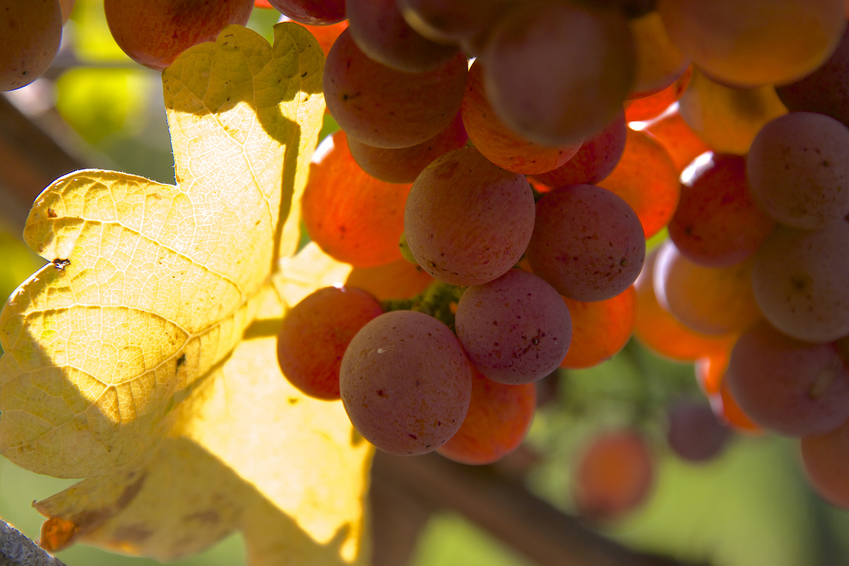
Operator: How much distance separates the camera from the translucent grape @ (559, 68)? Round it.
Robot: 9 cm
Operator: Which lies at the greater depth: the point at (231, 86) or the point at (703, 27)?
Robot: the point at (231, 86)
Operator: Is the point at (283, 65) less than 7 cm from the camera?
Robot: no
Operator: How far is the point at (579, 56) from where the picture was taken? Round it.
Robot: 10 cm
